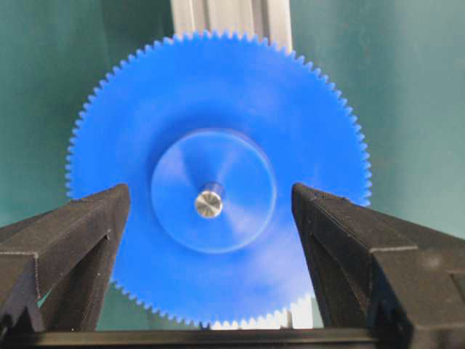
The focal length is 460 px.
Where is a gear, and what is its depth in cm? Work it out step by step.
Location: (211, 123)
Opposite edges: (153, 46), (291, 302)
Size in the image = √((291 − 153)² + (302 − 46)²) = 291 px
Real size ≈ 14.4 cm
Distance from the camera = focal length × real size ÷ size in the image = 460 × 14.4 ÷ 291 = 22.8 cm
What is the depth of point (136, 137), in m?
0.223
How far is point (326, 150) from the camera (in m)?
0.219
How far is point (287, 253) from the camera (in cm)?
23.1
